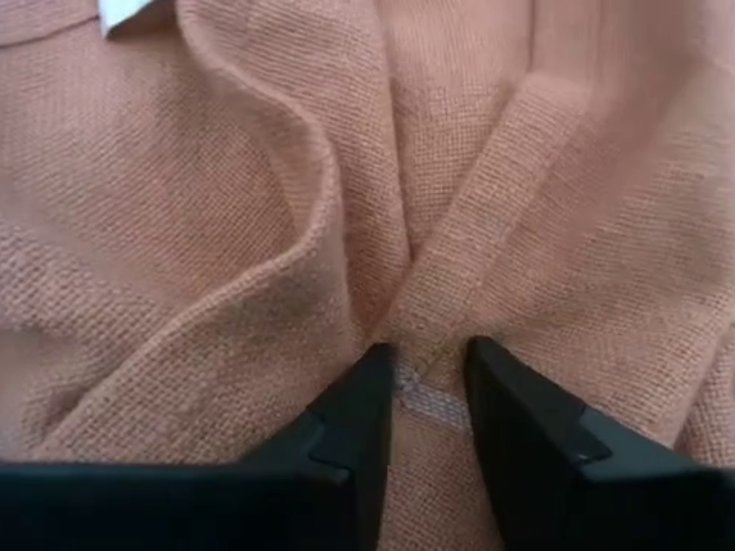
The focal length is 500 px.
Looking through the camera, pixel (13, 279) is about 10.1 centimetres away.
Between pixel (590, 100) and pixel (120, 441), the one closer to the camera is pixel (120, 441).
Seen from the camera, pixel (192, 166) lies at a depth of 12.1 centimetres.
The camera is separated from pixel (628, 368) by 9.8 centimetres.
Pixel (311, 345) sits 10.6 centimetres from the camera.
Pixel (426, 68) sits 12.6 centimetres from the camera.
Pixel (192, 166) and pixel (628, 368) sit about 10.8 centimetres from each other.
